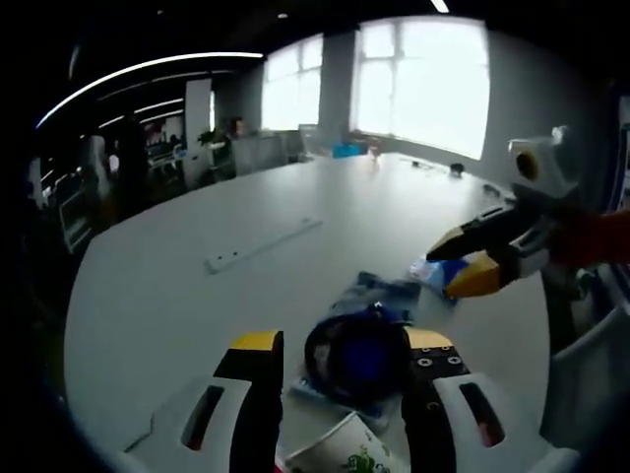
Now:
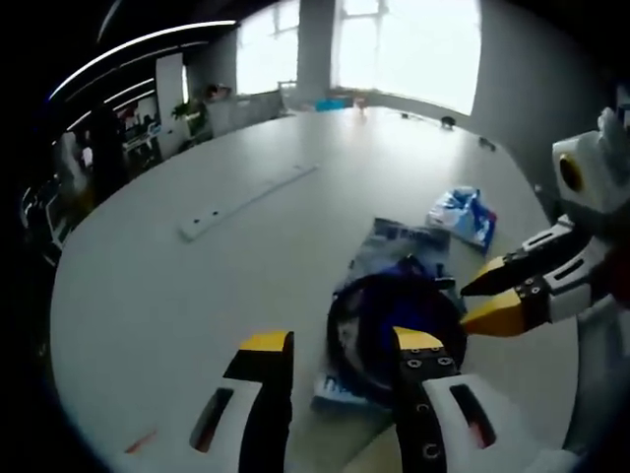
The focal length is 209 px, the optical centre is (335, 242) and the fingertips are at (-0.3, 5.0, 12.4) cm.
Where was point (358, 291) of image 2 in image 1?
[337, 324]
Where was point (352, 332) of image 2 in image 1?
[325, 354]
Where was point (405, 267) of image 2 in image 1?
[371, 311]
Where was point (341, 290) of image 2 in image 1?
[322, 323]
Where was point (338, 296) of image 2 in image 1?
[318, 326]
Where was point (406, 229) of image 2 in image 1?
[381, 281]
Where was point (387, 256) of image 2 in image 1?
[363, 302]
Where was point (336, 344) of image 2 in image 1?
[311, 360]
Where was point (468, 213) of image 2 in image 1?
[439, 269]
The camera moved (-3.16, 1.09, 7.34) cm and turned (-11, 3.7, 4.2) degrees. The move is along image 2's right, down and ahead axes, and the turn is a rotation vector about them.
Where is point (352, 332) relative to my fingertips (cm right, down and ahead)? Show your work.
Same point in image 1: (325, 354)
Lens distortion: too large to triangulate
Estimated depth ≈ 15.2 cm
Right of the camera ≈ 1.3 cm
Down from the camera ≈ 7.0 cm
Offset = (right, down, depth) - fingertips = (1.3, 7.0, 15.2) - (-0.3, 5.0, 12.4) = (1.6, 2.0, 2.8) cm
Between the fingers? no
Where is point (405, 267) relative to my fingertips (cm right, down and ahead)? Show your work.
Same point in image 1: (371, 311)
Lens distortion: small
Without the rotation = (371, 311) rotated by (11, -3.7, -4.2) degrees = (359, 266)
Shift in x = 359 - 405 = -46 px
Pixels from centre = 359 - 335 = 24 px
Depth = (focal length · move right - pixels from centre · move ahead) / shift = (209 · (-3.16) - 24 · 7.34) / (-46) = (-660.44 - 176.16) / (-46) = -836.6 / (-46) = 18.2 cm
Right of the camera ≈ 6.3 cm
Down from the camera ≈ 2.3 cm
Offset = (right, down, depth) - fingertips = (6.3, 2.3, 18.2) - (-0.3, 5.0, 12.4) = (6.6, -2.7, 5.8) cm
Between the fingers? no
